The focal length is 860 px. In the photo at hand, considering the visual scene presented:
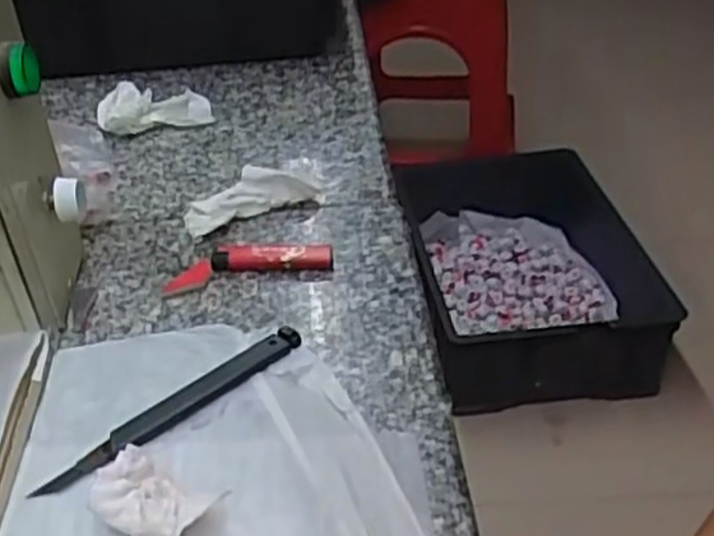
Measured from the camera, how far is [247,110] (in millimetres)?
798

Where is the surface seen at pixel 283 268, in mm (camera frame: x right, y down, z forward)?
(-48, 1, 554)

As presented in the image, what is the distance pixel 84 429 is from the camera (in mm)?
438

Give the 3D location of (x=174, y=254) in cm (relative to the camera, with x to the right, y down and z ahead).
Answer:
(-12.5, -0.9, 57.8)

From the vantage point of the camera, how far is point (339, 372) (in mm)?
476

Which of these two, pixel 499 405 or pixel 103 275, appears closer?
pixel 103 275

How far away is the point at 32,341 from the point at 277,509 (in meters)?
0.177

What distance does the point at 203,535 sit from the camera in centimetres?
37.7

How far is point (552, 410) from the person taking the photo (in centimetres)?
167.8

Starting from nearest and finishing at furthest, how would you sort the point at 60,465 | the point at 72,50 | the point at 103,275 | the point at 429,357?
the point at 60,465
the point at 429,357
the point at 103,275
the point at 72,50

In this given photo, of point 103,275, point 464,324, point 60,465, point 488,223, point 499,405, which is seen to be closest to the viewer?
point 60,465

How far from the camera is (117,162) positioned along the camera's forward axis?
0.707 m

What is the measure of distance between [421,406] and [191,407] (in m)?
0.121

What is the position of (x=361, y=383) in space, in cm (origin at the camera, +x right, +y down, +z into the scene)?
(0.2, 6.3, 47.0)

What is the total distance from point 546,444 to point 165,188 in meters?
1.125

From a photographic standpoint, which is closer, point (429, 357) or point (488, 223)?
point (429, 357)

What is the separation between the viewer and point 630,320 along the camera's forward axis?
5.372 feet

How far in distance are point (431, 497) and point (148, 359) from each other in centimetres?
18.2

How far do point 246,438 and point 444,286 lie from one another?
5.237ft

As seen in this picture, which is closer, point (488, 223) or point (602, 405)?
point (602, 405)

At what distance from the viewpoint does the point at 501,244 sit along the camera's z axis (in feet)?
7.325

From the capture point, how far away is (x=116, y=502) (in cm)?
37.3

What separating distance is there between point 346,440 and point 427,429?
0.044 meters
